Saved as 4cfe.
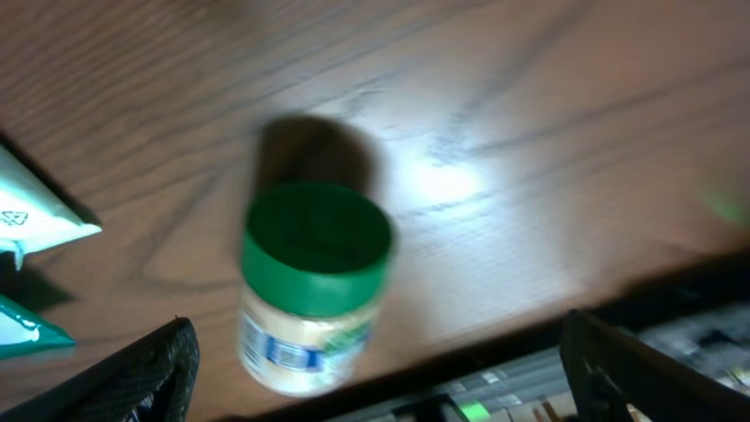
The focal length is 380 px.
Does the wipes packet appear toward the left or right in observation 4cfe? left
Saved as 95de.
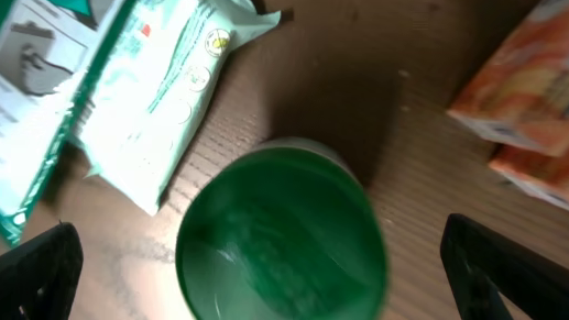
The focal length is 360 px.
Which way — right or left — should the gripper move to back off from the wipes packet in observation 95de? right
